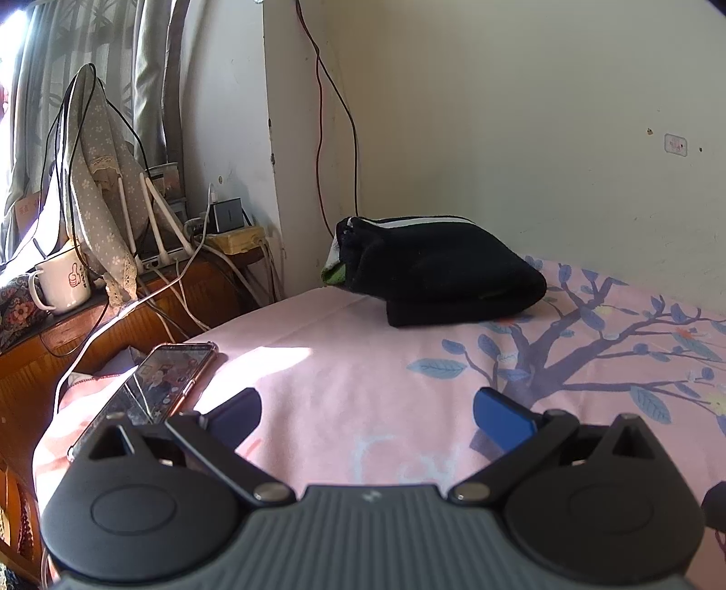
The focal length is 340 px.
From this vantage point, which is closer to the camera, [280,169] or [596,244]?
[596,244]

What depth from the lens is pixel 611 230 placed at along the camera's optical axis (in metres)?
0.370

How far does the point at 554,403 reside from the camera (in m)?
0.206

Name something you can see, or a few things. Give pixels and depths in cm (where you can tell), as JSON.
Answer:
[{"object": "wooden side table", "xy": [139, 313]}, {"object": "white mug", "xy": [61, 284]}, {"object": "folded black garment", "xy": [447, 275], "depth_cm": 33.3}, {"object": "phone", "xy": [154, 390], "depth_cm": 23.4}, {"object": "pink floral bedsheet", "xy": [363, 377], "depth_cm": 25.8}]

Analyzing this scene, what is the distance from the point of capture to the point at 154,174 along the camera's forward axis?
1.828ft

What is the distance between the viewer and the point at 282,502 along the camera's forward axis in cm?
6.0

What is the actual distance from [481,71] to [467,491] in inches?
20.94

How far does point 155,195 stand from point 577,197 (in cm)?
64.1

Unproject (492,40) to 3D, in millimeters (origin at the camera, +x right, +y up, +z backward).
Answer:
(176, 398, -354)

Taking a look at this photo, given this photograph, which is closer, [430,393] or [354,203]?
[430,393]

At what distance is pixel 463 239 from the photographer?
0.394 metres

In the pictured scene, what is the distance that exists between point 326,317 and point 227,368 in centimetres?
12.2

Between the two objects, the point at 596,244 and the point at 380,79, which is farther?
the point at 380,79

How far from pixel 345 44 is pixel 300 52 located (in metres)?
0.091

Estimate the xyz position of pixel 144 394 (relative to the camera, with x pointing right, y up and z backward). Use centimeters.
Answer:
(-19.0, -6.8, -23.0)

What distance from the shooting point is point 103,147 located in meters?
0.330

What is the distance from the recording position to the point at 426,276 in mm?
334

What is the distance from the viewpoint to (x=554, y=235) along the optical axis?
1.414 feet
